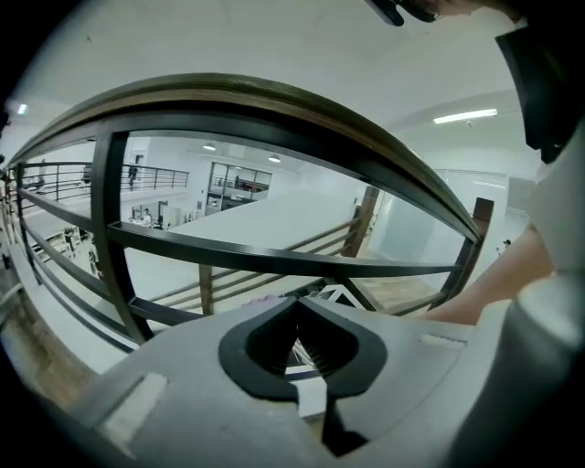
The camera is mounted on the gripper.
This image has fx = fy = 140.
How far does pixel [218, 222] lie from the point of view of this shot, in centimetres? 153.2
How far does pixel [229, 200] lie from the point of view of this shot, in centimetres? 691.6
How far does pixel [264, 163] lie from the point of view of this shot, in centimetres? 609.9
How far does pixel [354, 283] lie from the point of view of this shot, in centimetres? 154.1
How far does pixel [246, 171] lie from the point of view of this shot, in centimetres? 666.1
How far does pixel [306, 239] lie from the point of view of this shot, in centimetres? 176.7
